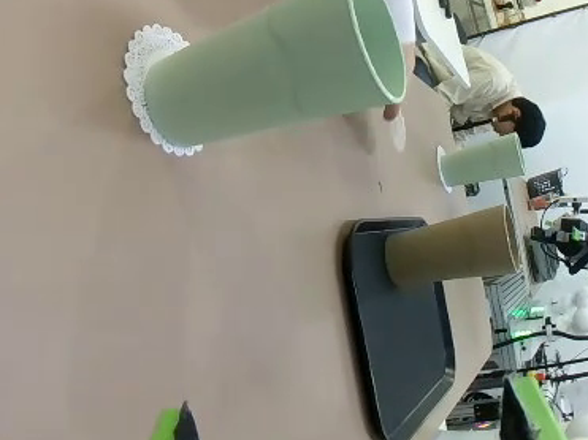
I need the tan cup at pixel (474, 244) at the mint cup at pixel (320, 54). Do I move it left or right in the picture?

left

The mint cup at pixel (320, 54) is staying where it is; to get the tray at pixel (401, 326) there, must it go farther from the camera or closer to it?

closer

Relative to where the mint cup at pixel (320, 54) is in the frame, is the tray at pixel (401, 326) up or down?

down

